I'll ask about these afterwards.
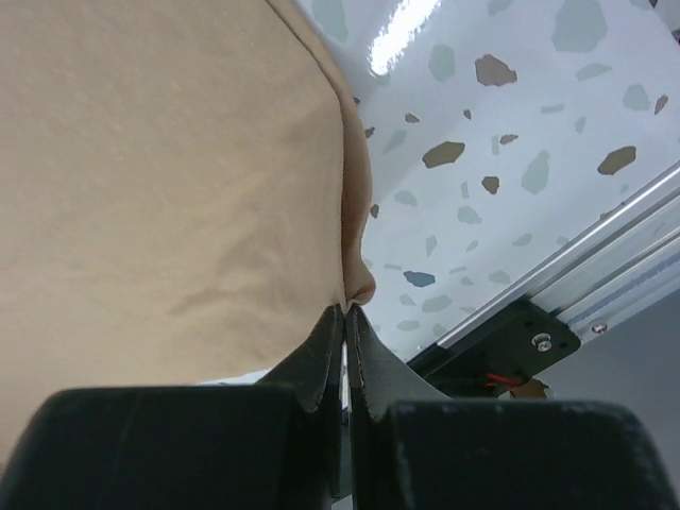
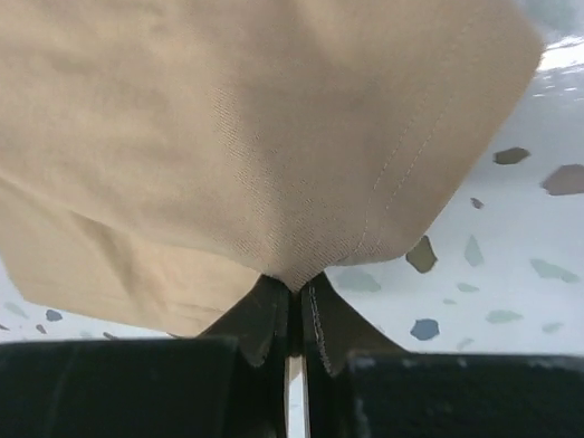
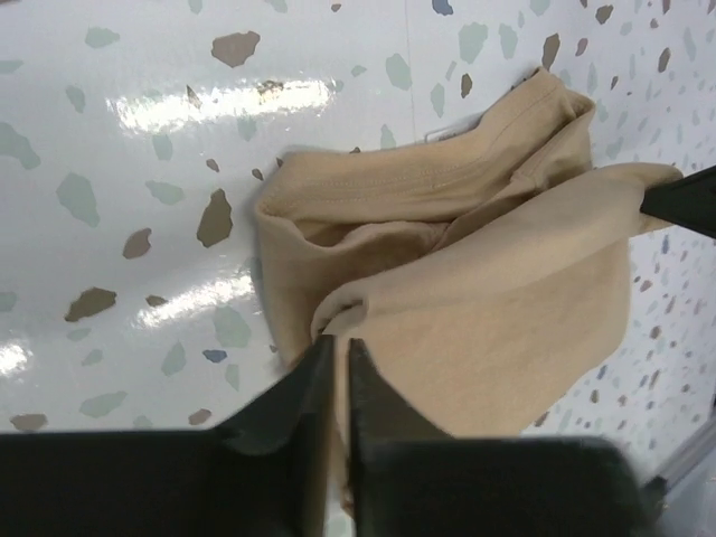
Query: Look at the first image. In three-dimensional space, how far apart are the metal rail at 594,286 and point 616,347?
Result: About 7.9cm
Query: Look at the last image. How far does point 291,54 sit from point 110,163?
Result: About 8.7cm
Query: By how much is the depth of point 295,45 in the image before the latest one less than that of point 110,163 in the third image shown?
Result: 2.9cm
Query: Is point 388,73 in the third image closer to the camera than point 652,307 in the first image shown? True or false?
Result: True
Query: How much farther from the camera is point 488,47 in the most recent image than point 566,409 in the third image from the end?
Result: 21.0cm
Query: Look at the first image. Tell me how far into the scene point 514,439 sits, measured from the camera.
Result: About 3.1cm
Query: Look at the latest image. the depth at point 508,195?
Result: About 25.9cm
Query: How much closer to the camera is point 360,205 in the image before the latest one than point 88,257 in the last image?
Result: 2.6cm
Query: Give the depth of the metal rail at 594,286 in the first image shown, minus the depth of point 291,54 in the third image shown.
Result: 8.7cm
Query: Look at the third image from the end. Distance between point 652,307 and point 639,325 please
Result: About 2.0cm
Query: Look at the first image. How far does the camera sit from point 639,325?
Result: About 29.9cm
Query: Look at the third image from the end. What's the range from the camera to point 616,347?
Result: About 31.6cm
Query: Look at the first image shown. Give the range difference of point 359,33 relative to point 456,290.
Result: About -10.2cm
